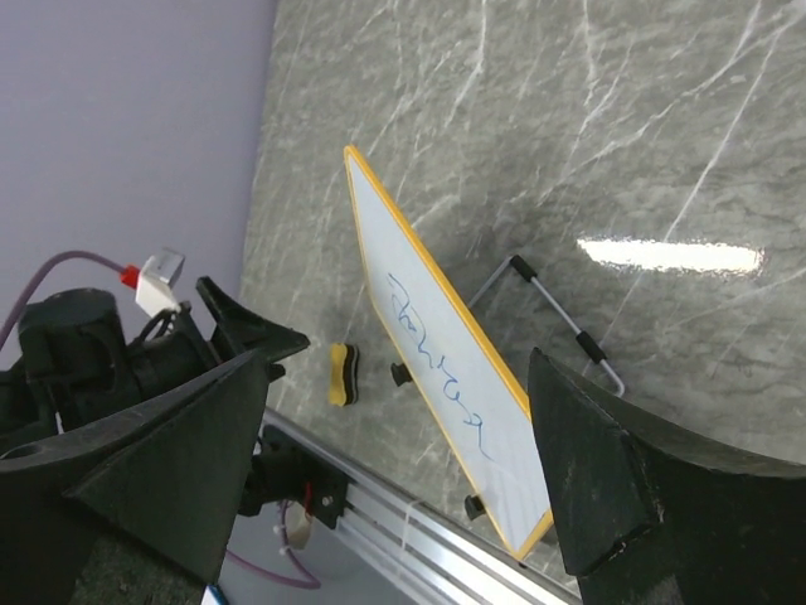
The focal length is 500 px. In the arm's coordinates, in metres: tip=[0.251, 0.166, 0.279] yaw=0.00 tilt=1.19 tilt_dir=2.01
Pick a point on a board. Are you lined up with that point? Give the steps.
Board: at (474, 396)
Going straight down, the gripper lands at: (701, 360)
Error right in the picture ≈ -0.103 m
Error up in the picture ≈ -0.023 m
Picture right, in the arm's axes = (cos(yaw), sin(yaw)) = (cos(0.00), sin(0.00)) = (1.000, 0.000)
Picture up, in the arm's axes = (-sin(yaw), cos(yaw)) = (0.000, 1.000)
Move = error right × picture right + error up × picture up = -0.103 × (1.000, 0.000) + (-0.023) × (0.000, 1.000) = (-0.103, -0.023) m
Target = tip + move = (0.251, 0.166) + (-0.103, -0.023) = (0.148, 0.143) m
Distance to move = √((-0.103)² + (-0.023)²) = 0.106 m
Lined up (within 0.02 m)? 0.106 ≥ 0.02, so no
